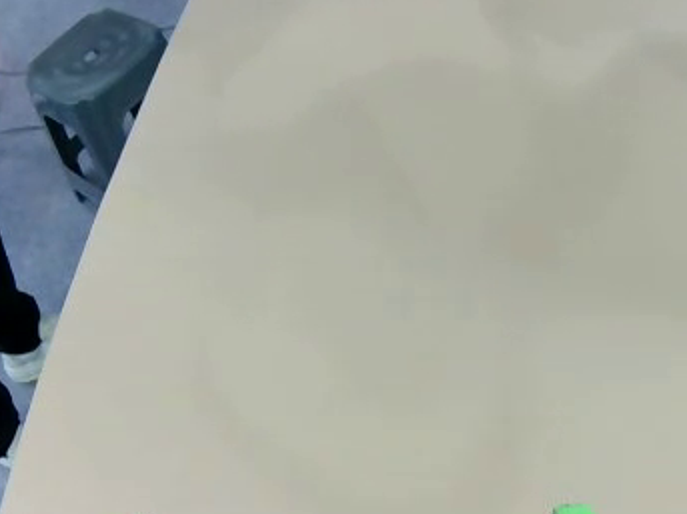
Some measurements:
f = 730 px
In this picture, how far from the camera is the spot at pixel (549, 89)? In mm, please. 605 millimetres
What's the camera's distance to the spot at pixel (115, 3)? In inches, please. 90.8 inches
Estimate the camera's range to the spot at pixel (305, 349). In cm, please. 49.6 centimetres
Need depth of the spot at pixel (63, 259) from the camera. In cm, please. 172.8 centimetres
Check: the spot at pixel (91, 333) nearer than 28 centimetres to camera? nope
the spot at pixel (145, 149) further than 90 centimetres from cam nope
